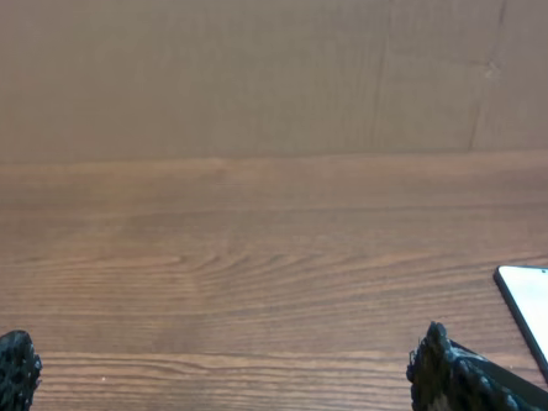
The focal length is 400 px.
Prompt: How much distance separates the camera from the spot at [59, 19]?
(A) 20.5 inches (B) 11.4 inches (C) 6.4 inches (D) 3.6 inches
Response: A

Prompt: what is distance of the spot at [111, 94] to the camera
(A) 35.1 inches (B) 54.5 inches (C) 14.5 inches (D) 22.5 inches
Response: D

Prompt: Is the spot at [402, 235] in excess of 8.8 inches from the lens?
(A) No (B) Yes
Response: B

